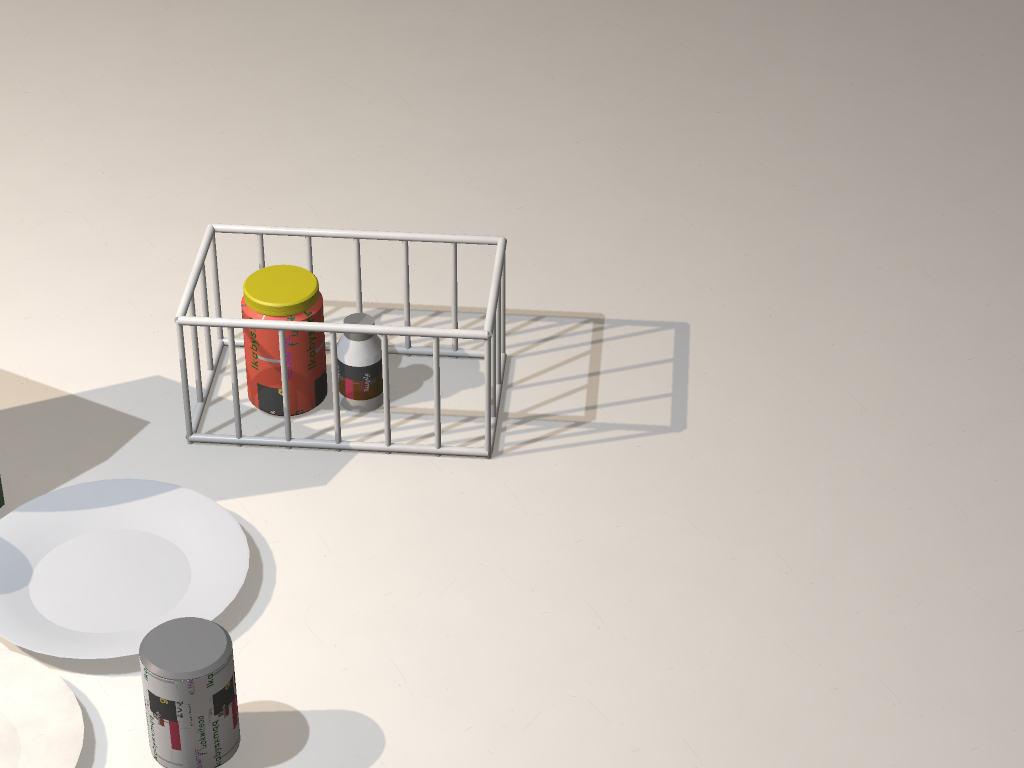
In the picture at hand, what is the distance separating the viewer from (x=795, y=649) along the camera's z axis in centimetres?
204.3

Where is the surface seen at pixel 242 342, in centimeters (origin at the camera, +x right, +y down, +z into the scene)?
(-27.4, -4.2, 240.8)

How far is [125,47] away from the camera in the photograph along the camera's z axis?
2.953m

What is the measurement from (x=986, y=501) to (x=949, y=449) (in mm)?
84

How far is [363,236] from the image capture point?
91.39 inches

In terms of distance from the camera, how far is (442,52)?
294.4 cm

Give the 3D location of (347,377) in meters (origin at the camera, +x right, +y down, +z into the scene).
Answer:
(-0.160, -0.006, 2.303)

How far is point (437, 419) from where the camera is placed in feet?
7.348

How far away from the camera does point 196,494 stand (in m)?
2.182

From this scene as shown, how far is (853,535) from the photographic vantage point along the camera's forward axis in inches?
85.44

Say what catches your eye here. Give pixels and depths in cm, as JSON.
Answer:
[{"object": "plate", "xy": [114, 565], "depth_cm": 212.6}, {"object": "can", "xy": [190, 693], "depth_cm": 186.3}]

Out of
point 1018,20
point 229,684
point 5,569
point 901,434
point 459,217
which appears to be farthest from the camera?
point 1018,20

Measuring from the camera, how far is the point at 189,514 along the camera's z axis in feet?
7.118

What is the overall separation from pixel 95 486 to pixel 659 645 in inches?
21.67

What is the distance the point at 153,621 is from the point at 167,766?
18.3cm

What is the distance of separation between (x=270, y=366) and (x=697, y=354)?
1.447ft

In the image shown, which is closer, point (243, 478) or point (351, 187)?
point (243, 478)

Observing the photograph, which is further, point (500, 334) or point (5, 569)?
point (500, 334)
